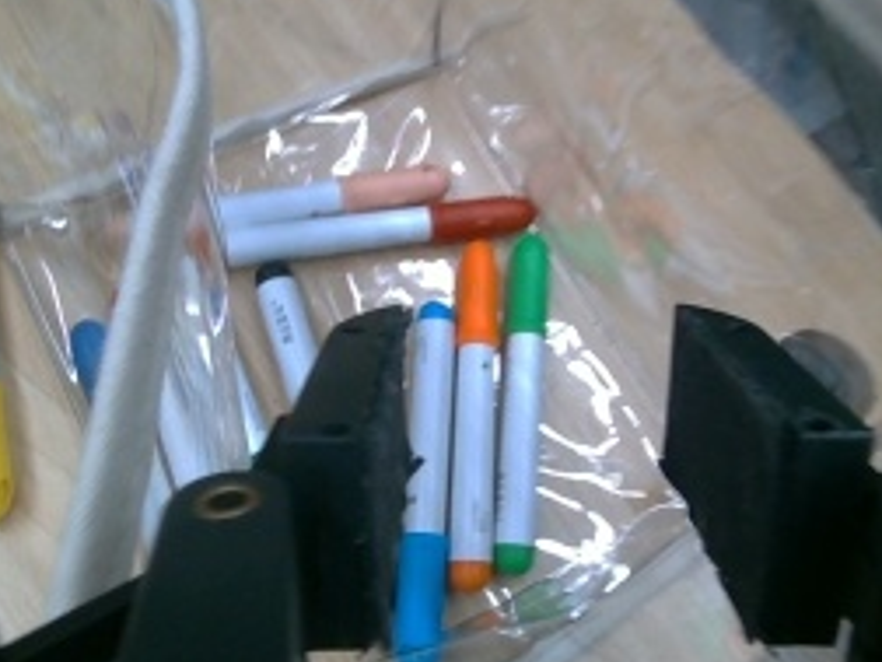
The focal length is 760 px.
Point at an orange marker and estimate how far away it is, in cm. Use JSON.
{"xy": [477, 285], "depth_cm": 29.9}
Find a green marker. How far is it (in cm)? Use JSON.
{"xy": [523, 352], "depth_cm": 29.3}
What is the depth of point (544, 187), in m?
0.34
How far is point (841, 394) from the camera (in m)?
0.33
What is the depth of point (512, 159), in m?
0.34
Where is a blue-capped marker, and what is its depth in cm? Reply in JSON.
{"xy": [432, 387], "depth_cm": 28.2}
